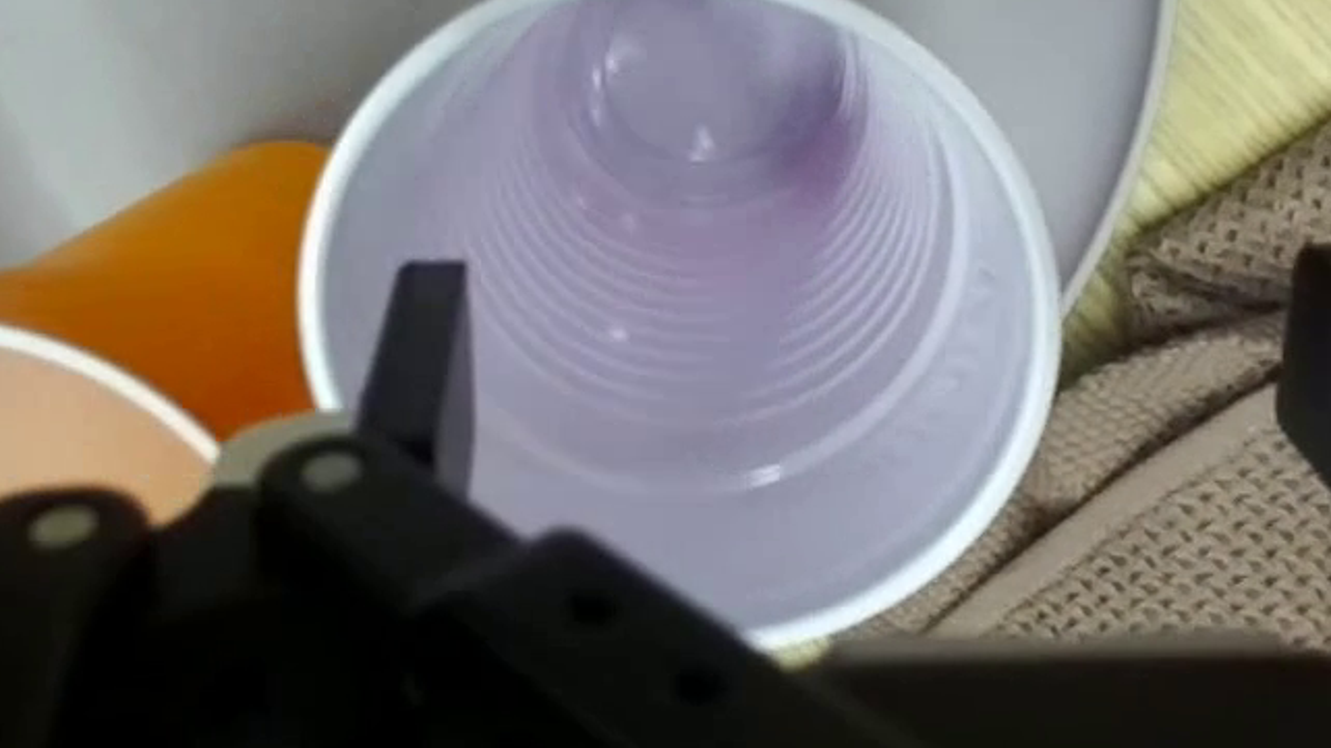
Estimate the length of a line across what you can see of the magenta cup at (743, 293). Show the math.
True size ≈ 9.0 cm
Edges: (356, 111), (1037, 432)
Size in pixels = √((1037 − 356)² + (432 − 111)²) = 753 px
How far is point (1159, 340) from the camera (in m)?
0.292
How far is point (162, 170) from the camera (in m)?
0.314
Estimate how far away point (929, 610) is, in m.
0.314
